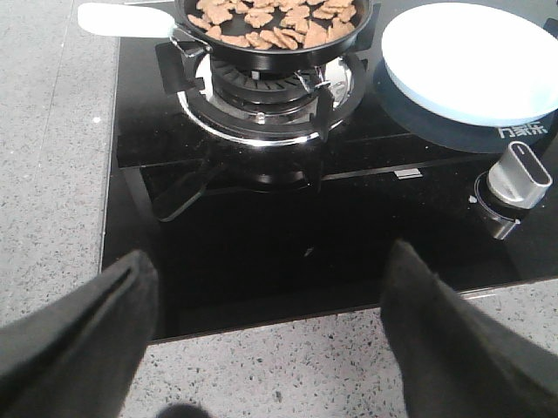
**camera to the meat at (291, 18) distance pls
Reply in plain English.**
The depth of the meat at (291, 18) is 0.375 m.

**Tell me the distance from the viewpoint to the black pan at (262, 39). Reply in plain English.**
In camera coordinates, the black pan at (262, 39) has a depth of 0.355 m.

**Length of the straight line joining the black pan at (262, 39) and the meat at (291, 18)? Reply in plain English.**
A straight line from the black pan at (262, 39) to the meat at (291, 18) would be 0.040 m long.

**How far from the camera would you say the spot at (24, 372) is? Reply in plain English.**
The camera depth at the spot at (24, 372) is 0.063 m.

**How much more depth does the empty plate at (475, 65) have than the spot at (433, 368)? Reply in plain English.**
In this image, the empty plate at (475, 65) is behind the spot at (433, 368) by roughly 0.354 m.

**what is distance of the spot at (391, 275) to the camera
Reply in plain English.**
The estimated depth of the spot at (391, 275) from the camera is 0.111 m.

**In this image, which is closer: the spot at (520, 182) or the spot at (451, 346)? Reply in plain English.**
In the comparison between the spot at (520, 182) and the spot at (451, 346), the closer to the camera is the spot at (451, 346).

**How far into the scene is the spot at (280, 195), counting from the camera? Reply in plain English.**
Measured from the camera, the spot at (280, 195) is 0.340 m away.

